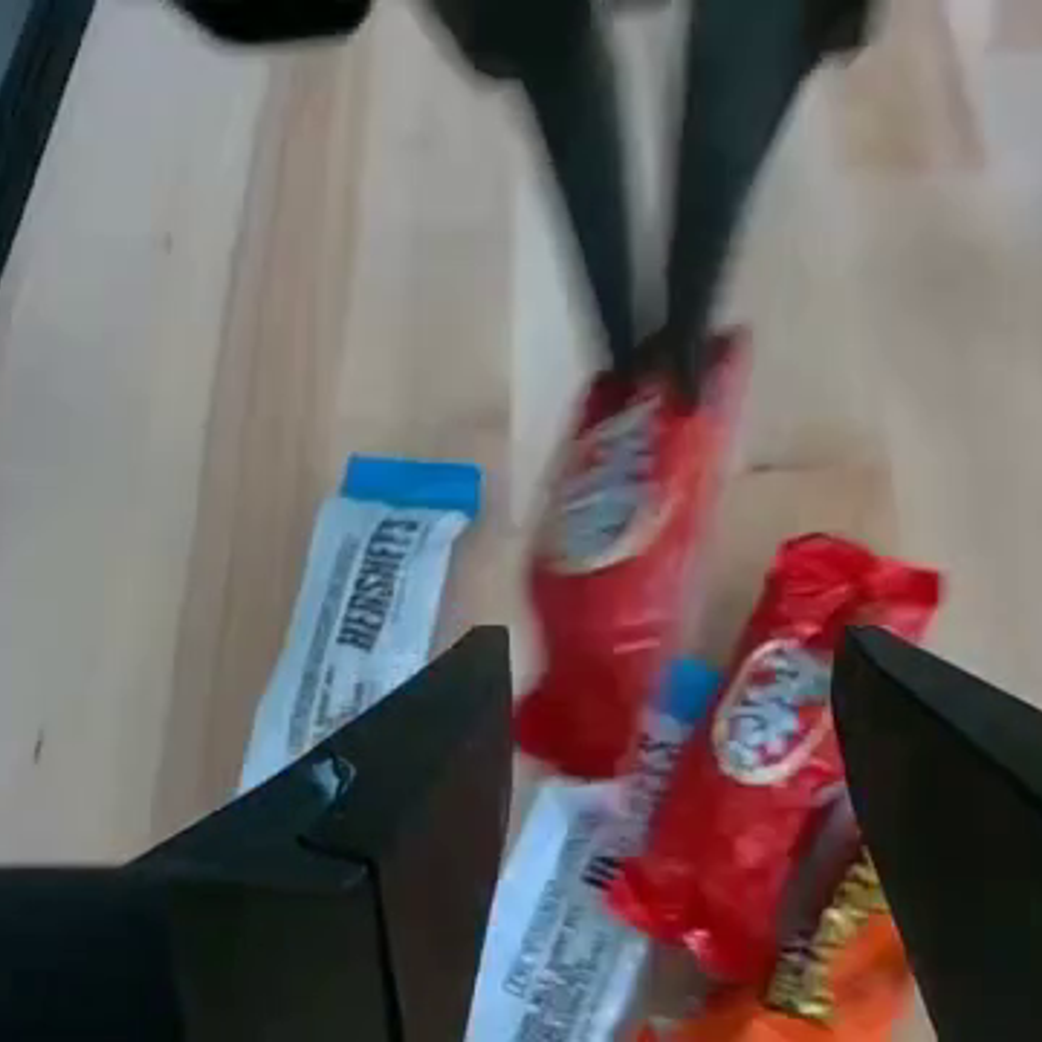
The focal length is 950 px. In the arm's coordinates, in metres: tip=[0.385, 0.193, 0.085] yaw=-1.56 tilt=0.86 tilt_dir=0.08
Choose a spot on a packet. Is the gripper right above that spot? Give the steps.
Packet: pixel (649, 450)
Spot straight below the gripper: (700, 801)
Offset right in the image: about -0.006 m
Offset up in the image: about 0.038 m
Image right, in the arm's axes = (cos(yaw), sin(yaw)) = (cos(-1.56), sin(-1.56)) = (0.011, -1.000)
Image up, in the arm's axes = (-sin(yaw), cos(yaw)) = (1.000, 0.011)
Move = offset right * image right + offset up * image up = -0.006 * (0.011, -1.000) + 0.038 * (1.000, 0.011) = (0.038, 0.006) m
Target = tip + move = (0.385, 0.193) + (0.038, 0.006) = (0.423, 0.199) m
Distance to move = sqrt(0.038^2 + 0.006^2) = 0.038 m
Lined up (within 0.02 m)? 0.038 >= 0.02, so no
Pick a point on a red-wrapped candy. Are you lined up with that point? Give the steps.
Red-wrapped candy: pixel (693, 892)
Spot straight below the gripper: (700, 801)
Offset right in the image: about -0.002 m
Offset up in the image: about -0.015 m
Image right, in the arm's axes = (cos(yaw), sin(yaw)) = (cos(-1.56), sin(-1.56)) = (0.011, -1.000)
Image up, in the arm's axes = (-sin(yaw), cos(yaw)) = (1.000, 0.011)
Move = offset right * image right + offset up * image up = -0.002 * (0.011, -1.000) + (-0.015) * (1.000, 0.011) = (-0.015, 0.002) m
Target = tip + move = (0.385, 0.193) + (-0.015, 0.002) = (0.370, 0.195) m
Distance to move = sqrt((-0.015)^2 + 0.002^2) = 0.015 m
Lined up (within 0.02 m)? 0.015 < 0.02, so yes
